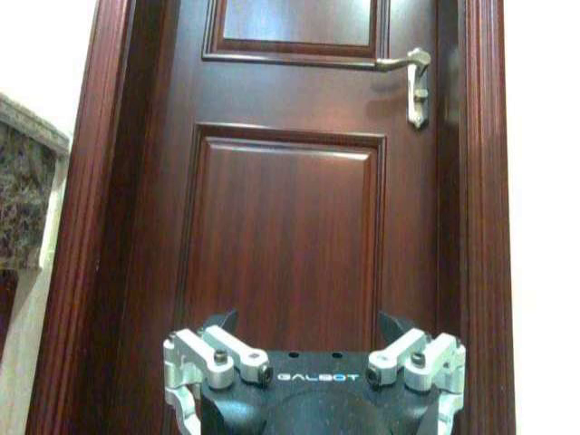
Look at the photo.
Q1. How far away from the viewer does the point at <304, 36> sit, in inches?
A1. 28.0 inches

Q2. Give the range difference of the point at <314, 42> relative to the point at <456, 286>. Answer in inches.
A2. 6.7 inches

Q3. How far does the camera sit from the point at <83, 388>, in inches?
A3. 21.4 inches

